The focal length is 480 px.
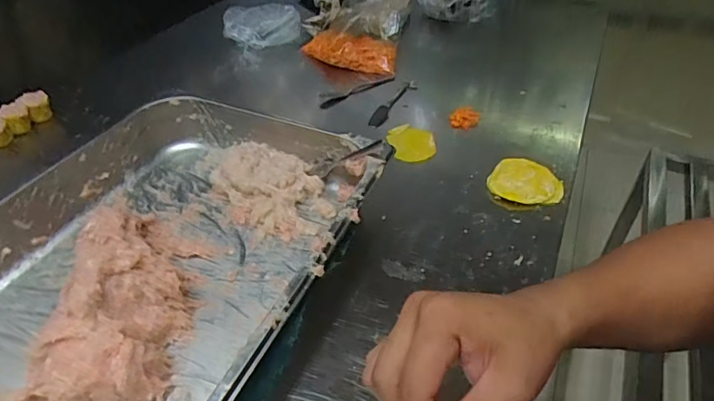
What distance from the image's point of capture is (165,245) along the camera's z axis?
0.494 m

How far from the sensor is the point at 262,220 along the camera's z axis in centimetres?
51.9

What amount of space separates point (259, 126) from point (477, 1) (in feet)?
2.239

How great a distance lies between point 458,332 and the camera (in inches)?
9.99

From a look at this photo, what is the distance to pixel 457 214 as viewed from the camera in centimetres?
55.0

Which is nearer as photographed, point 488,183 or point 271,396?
point 271,396

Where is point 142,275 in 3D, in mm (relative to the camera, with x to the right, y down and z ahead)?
(-183, 64, 413)

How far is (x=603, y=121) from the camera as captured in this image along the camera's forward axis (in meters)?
2.084

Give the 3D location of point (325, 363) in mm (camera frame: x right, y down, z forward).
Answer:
(-27, 140, 416)

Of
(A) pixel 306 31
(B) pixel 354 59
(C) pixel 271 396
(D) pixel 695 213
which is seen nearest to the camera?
(C) pixel 271 396

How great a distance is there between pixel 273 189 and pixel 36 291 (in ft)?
0.810

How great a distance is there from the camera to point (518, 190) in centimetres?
57.5

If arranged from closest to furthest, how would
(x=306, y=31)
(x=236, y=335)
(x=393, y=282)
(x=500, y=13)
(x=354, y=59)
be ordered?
(x=236, y=335) < (x=393, y=282) < (x=354, y=59) < (x=306, y=31) < (x=500, y=13)

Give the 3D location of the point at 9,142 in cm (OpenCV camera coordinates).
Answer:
(-47.3, -7.9, 65.8)

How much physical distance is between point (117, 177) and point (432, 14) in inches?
27.77

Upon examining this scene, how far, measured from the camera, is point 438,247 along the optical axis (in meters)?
0.515

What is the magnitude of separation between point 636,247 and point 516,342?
0.177m

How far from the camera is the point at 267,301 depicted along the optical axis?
0.453m

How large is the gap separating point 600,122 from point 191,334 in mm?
2086

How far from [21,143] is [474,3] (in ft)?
2.868

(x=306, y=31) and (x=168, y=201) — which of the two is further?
(x=306, y=31)

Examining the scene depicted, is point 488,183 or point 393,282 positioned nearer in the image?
point 393,282

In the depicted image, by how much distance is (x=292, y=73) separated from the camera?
87.6 cm
